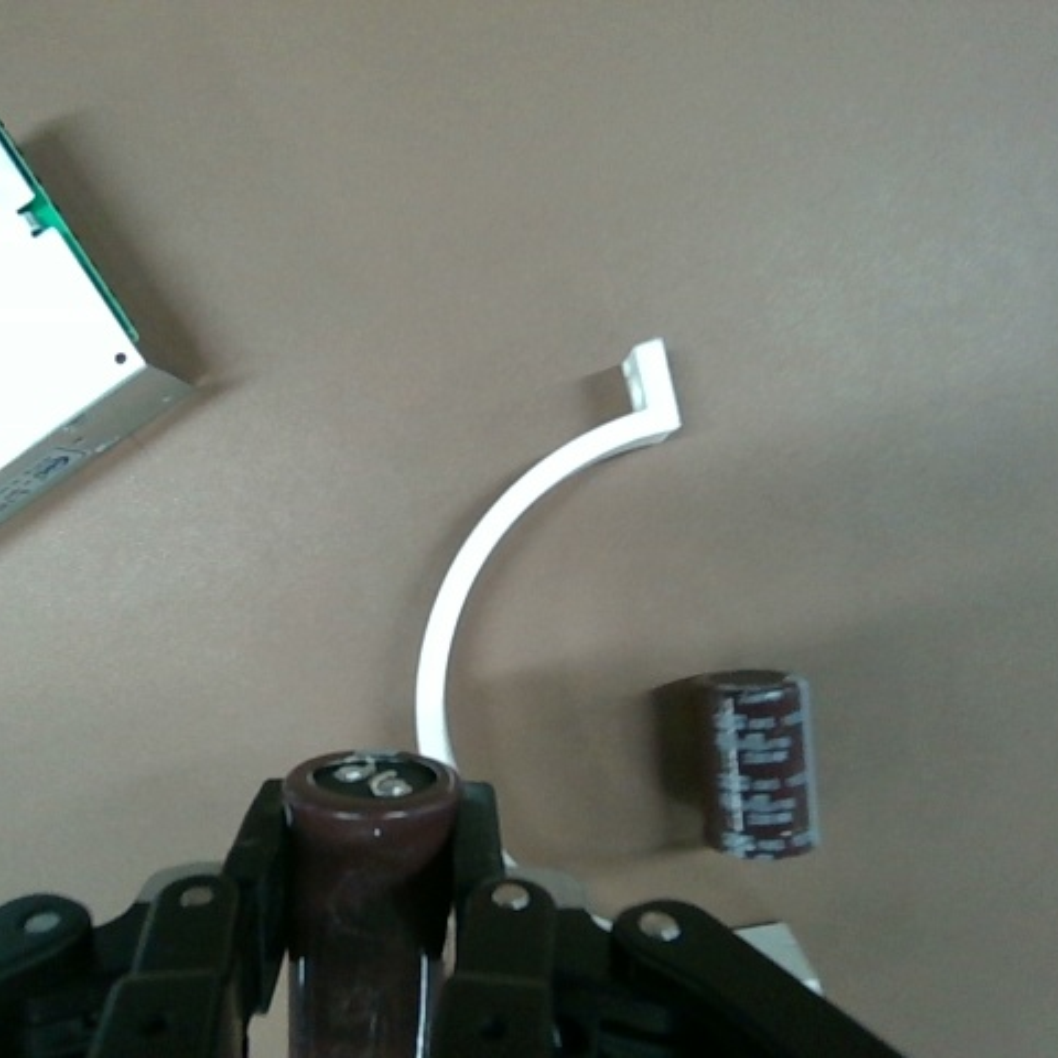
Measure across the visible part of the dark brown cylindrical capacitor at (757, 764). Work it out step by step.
Actual span ≈ 2.7 cm
Edge pixels: (709, 769), (812, 760)
Apparent span = sqrt((812 - 709)^2 + (769 - 760)^2) = 103 px
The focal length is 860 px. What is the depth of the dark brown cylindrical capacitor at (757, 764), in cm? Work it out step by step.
Depth = focal length * actual span / apparent span = 860 * 2.7 / 103 = 22.5 cm
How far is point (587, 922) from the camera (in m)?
0.122
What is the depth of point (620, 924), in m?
0.111
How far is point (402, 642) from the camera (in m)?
0.257
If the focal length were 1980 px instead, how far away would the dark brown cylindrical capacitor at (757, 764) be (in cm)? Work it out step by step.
Depth = focal length * actual span / apparent span = 1980 * 2.7 / 103 = 51.9 cm
